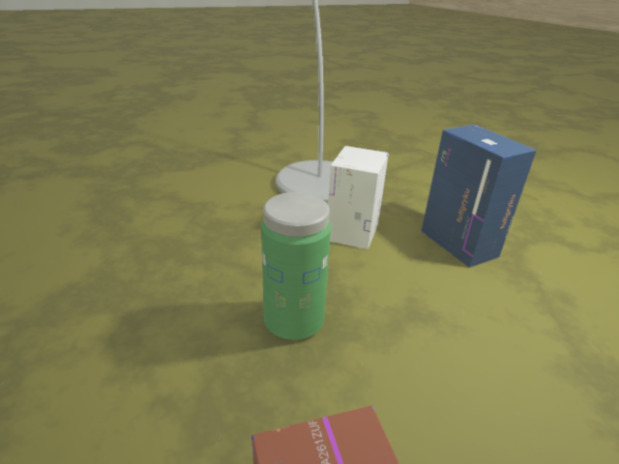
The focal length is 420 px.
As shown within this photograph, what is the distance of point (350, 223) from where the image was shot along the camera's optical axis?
0.593m

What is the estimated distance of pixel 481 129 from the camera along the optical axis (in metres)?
0.572

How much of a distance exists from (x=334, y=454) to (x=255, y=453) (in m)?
0.034

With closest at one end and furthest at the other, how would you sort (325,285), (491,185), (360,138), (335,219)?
(325,285) → (491,185) → (335,219) → (360,138)

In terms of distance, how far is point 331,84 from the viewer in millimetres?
1410

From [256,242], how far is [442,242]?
271mm

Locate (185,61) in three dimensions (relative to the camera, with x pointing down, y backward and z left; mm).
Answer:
(-662, -1634, 482)

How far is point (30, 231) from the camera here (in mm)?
615

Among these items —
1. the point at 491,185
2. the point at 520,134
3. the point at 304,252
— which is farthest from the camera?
the point at 520,134

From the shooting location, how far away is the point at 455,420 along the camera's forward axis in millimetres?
384

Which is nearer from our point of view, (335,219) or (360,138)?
(335,219)

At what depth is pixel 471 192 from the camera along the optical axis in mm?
545

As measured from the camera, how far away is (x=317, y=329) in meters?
0.459

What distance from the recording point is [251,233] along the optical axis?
2.073ft

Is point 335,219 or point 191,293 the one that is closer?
point 191,293

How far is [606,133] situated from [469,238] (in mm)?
797

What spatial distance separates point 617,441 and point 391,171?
567 mm

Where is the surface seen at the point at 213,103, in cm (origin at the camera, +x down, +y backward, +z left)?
(-35.8, -117.8, 26.9)

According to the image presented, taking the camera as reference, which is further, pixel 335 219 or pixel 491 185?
pixel 335 219

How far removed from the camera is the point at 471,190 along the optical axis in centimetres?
54.4

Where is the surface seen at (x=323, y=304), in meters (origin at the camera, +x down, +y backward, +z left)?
(0.077, -0.450, -0.015)

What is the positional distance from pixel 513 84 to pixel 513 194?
1176mm

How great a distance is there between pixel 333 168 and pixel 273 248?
0.666 ft
